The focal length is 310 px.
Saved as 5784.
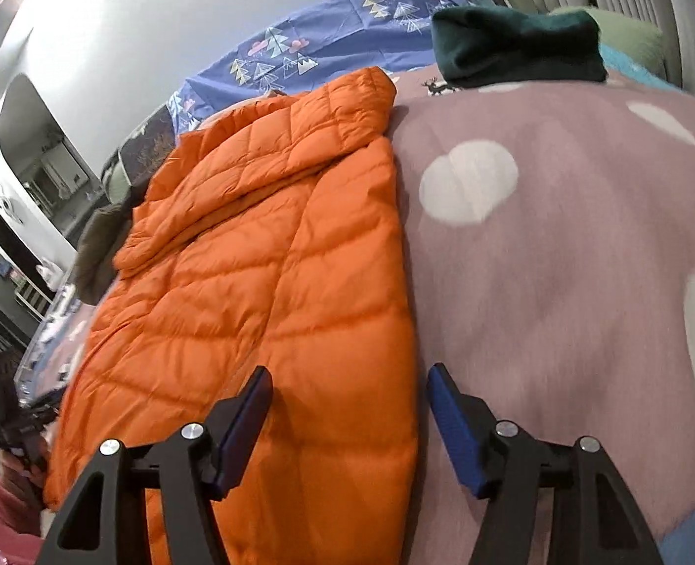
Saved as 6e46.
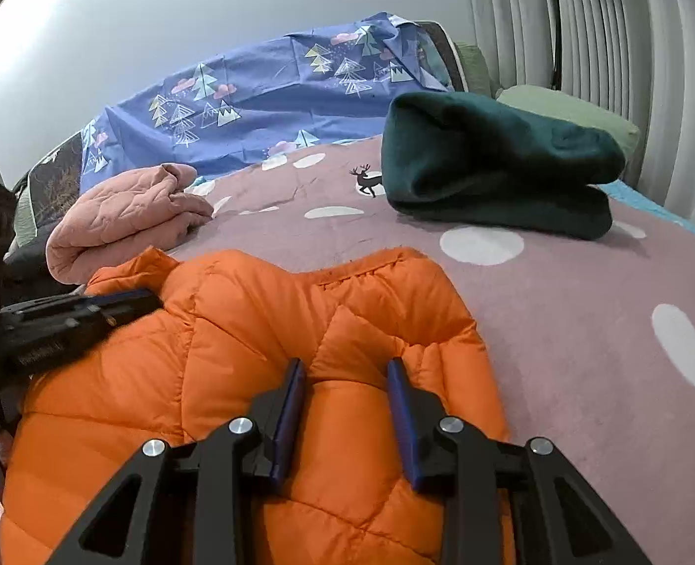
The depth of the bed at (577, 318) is 126 millimetres.
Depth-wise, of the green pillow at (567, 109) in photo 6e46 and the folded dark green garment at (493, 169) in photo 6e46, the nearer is the folded dark green garment.
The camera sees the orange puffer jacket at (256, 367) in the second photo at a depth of 100 millimetres.
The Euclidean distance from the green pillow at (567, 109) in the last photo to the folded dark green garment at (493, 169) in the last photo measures 652 millimetres.
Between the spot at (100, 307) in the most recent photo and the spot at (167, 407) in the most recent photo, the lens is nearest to the spot at (167, 407) in the most recent photo.
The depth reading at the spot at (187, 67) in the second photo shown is 786 millimetres.
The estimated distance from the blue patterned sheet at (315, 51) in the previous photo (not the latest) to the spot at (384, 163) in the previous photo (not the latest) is 1072 millimetres.
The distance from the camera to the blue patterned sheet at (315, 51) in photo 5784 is 899 millimetres.
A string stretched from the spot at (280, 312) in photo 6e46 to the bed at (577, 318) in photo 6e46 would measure 148 millimetres.
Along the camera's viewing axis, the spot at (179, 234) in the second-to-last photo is 302 millimetres out.
